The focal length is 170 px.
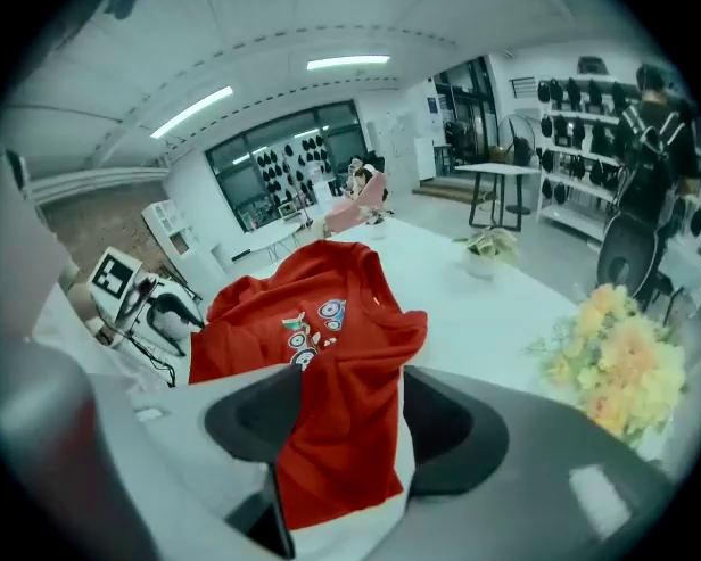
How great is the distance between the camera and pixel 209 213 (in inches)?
120.16

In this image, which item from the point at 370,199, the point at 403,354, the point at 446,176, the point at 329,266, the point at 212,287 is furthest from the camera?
the point at 446,176

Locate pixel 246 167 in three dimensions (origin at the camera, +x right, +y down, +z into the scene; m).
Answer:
(-2.307, -2.519, 3.103)

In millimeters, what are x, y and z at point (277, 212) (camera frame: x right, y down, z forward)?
(-1740, -1629, 3771)

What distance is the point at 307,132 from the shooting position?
314.5cm

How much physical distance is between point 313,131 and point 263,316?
4.500 metres

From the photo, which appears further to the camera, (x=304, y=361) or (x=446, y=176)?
(x=446, y=176)

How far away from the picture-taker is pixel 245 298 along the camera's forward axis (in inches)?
14.50

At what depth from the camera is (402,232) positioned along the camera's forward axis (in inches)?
17.33

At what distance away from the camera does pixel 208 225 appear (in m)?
3.127

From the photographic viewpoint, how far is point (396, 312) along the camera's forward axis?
222mm

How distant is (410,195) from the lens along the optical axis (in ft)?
12.171

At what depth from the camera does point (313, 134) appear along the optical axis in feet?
10.429

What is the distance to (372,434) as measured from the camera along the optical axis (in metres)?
0.130

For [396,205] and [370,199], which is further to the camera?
[396,205]

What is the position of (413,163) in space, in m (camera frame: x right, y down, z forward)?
(1.460, -2.718, 3.433)

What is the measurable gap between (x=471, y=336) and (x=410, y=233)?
309 mm

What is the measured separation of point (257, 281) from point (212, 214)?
418.4 centimetres

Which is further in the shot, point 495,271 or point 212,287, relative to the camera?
point 212,287

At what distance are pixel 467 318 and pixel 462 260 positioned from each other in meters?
0.137

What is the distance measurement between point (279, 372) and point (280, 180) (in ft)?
14.520

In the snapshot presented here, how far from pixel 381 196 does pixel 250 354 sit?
187.8 cm

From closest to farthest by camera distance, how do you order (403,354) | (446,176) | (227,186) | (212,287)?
(403,354), (212,287), (227,186), (446,176)
